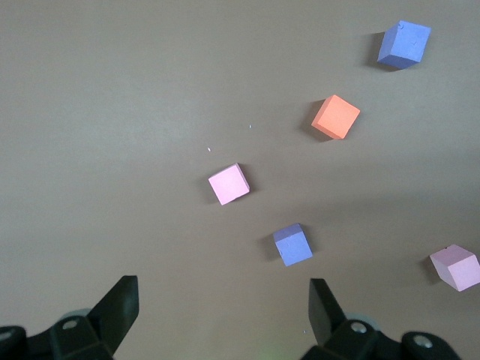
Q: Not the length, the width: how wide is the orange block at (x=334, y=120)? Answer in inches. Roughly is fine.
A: About 3in
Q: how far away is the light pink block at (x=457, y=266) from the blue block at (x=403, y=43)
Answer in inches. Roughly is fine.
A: About 18in
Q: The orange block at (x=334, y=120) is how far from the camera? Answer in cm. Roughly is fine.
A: About 56cm
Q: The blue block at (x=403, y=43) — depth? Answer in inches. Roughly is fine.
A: About 21in
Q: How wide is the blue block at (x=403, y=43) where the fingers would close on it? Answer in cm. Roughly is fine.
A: About 8cm
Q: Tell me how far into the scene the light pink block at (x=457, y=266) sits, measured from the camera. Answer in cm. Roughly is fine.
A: About 59cm
